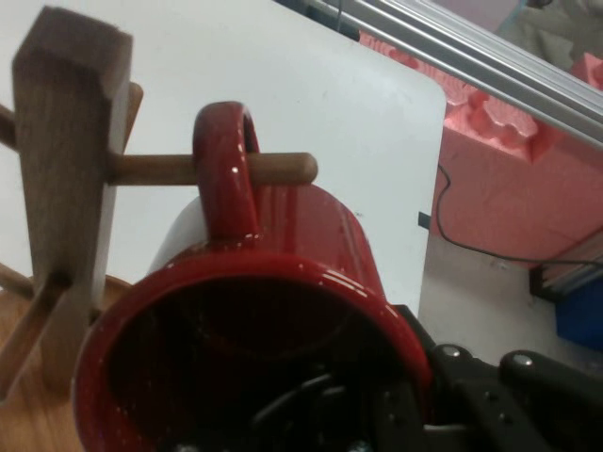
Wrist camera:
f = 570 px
From the viewpoint of this photo, the square-cut upright post at (68,141) is 15.0 centimeters away.
The actual distance between the square-cut upright post at (68,141) and the horizontal wooden peg at (274,169) is close to 5.4 centimeters.
The horizontal wooden peg at (274,169) sits 15.8 centimeters from the camera.
Of the point at (197,78) and the point at (70,72), the one nearer the lens is the point at (70,72).
